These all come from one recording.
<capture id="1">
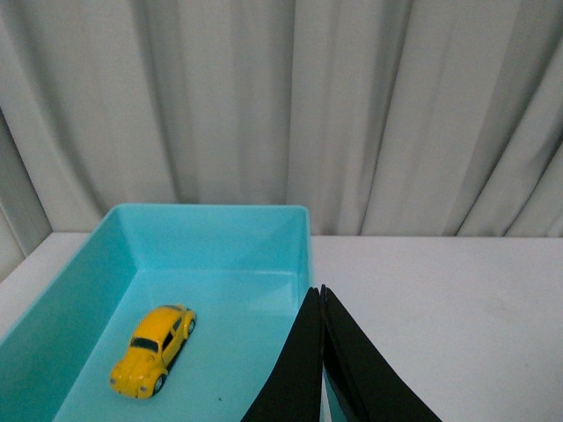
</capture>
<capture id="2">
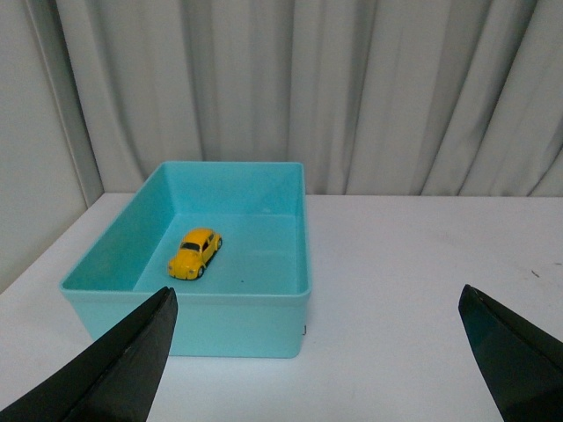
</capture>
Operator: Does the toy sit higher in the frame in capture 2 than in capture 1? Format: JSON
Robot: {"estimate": "yes"}
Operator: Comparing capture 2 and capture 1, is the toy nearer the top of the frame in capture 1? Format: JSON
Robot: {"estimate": "no"}
